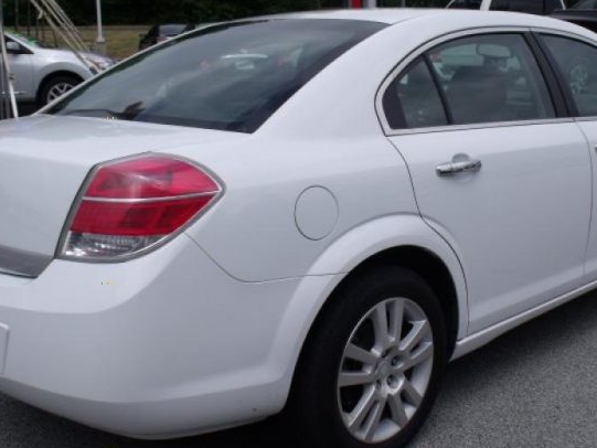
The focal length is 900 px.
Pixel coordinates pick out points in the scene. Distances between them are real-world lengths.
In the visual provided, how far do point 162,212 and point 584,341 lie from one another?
2518 millimetres

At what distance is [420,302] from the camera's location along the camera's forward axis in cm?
307

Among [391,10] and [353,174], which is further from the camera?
[391,10]

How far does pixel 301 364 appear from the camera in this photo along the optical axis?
2.76 meters

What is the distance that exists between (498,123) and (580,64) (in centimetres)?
90

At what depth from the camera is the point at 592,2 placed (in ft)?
54.4

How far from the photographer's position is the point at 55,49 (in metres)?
15.0

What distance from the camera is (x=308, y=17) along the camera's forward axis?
3.68 metres

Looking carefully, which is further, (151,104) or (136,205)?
(151,104)

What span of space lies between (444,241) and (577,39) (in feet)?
5.29

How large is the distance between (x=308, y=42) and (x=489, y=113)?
786 millimetres

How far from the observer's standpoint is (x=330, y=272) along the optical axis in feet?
8.89

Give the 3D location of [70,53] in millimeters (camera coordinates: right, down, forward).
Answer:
(-3747, -2799, 14904)

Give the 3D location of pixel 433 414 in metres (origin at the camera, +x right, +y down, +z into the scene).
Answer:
(0.52, 0.73, 3.44)

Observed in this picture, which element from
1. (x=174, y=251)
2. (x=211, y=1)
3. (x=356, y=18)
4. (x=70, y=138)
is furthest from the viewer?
(x=211, y=1)

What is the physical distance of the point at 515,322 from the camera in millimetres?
3623

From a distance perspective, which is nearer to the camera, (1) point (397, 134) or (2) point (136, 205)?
(2) point (136, 205)

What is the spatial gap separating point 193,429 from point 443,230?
3.68ft

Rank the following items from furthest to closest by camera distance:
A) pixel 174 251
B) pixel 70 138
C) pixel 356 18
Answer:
1. pixel 356 18
2. pixel 70 138
3. pixel 174 251

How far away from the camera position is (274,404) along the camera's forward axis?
8.79ft

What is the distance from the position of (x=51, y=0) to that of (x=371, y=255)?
13636 millimetres

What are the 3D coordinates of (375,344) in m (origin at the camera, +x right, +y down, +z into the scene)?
(0.25, 0.40, 2.95)

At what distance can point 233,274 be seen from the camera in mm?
2519
